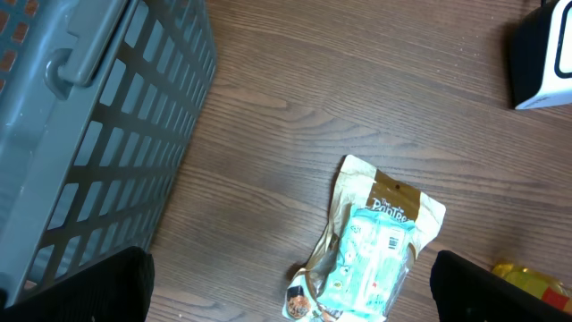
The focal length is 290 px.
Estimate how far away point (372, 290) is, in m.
0.340
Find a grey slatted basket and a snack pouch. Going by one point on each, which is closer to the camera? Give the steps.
Grey slatted basket: at (96, 132), depth ≈ 16.7 cm
Snack pouch: at (384, 217), depth ≈ 34.8 cm
Comparison: 16.7 < 34.8
Answer: grey slatted basket
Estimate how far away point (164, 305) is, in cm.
38.3
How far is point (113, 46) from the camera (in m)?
0.133
